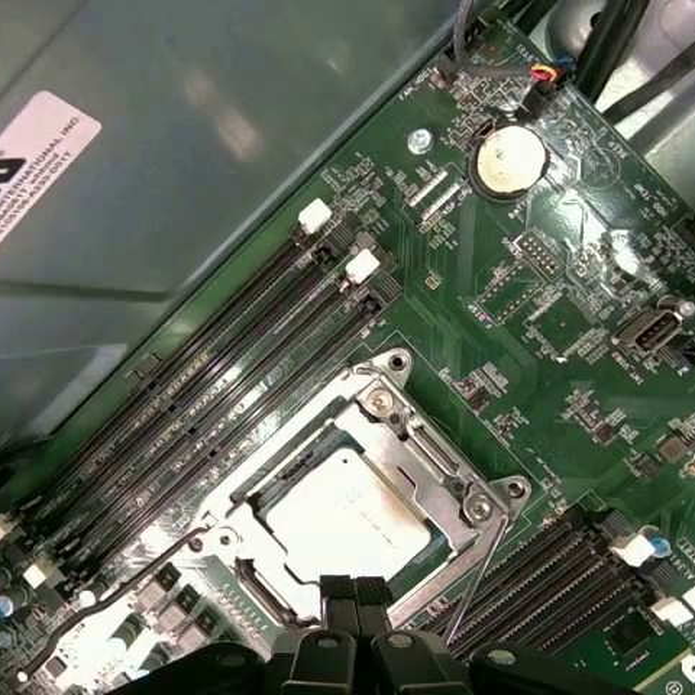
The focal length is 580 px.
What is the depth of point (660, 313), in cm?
16.2
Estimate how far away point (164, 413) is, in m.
0.19
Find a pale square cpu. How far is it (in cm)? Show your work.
Position in the image: (342, 519)
Opposite edges: (300, 481), (388, 579)
Span in pixels = √((388 − 300)² + (579 − 481)²) = 132 px
Physical span ≈ 4.3 cm
Depth = focal length × physical span / span in pixels = 580 × 4.3 / 132 = 18.9 cm
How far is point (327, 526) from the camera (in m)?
0.18
